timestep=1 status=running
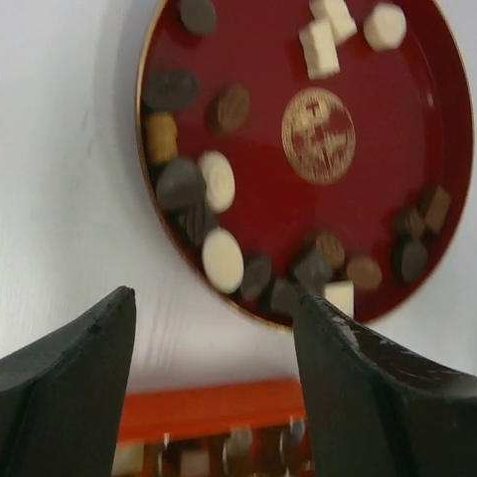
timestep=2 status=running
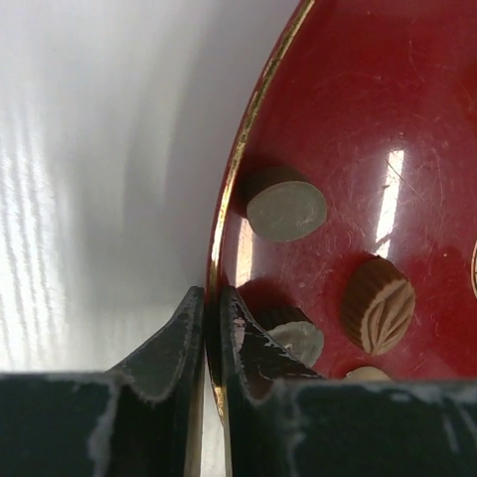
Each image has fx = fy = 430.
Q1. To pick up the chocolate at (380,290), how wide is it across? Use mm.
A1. Edge to edge, the chocolate at (380,290) spans 27mm.

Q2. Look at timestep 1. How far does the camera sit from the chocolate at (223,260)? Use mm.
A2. The camera depth at the chocolate at (223,260) is 285mm.

